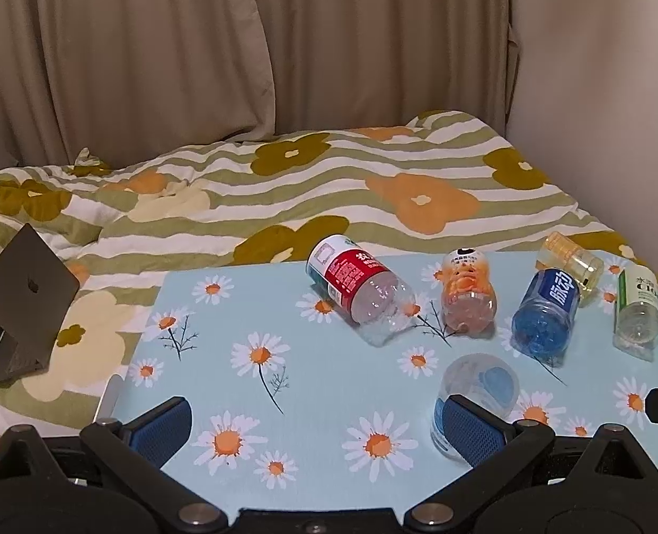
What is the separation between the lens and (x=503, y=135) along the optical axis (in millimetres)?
1480

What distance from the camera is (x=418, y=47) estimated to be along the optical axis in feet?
4.580

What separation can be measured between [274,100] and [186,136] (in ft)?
1.324

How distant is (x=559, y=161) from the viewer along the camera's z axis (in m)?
1.178

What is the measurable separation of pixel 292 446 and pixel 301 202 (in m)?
0.734

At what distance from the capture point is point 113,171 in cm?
140.4

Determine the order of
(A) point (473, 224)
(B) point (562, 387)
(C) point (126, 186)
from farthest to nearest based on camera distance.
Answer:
1. (C) point (126, 186)
2. (A) point (473, 224)
3. (B) point (562, 387)

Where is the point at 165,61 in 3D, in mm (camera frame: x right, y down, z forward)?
(-590, -780, 1232)

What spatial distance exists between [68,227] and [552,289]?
1.122m

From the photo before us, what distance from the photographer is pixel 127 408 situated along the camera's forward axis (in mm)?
336

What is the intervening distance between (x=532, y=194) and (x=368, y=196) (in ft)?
1.525

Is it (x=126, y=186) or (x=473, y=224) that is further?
(x=126, y=186)

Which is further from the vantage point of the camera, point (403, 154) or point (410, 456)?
point (403, 154)

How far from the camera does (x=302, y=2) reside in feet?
3.983

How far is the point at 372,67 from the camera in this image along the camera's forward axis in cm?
141.3

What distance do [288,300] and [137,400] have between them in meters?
0.206

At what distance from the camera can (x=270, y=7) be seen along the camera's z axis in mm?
1174

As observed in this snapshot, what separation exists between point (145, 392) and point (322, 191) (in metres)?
0.724

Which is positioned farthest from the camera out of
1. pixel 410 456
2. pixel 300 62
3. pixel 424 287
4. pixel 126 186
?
pixel 300 62

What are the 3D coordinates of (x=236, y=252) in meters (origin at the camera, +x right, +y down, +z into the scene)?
(-0.210, -0.034, 0.886)

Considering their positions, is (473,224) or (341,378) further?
(473,224)

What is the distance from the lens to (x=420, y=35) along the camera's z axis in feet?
4.459

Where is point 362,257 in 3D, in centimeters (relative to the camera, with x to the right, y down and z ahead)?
(3.5, -1.0, 42.3)
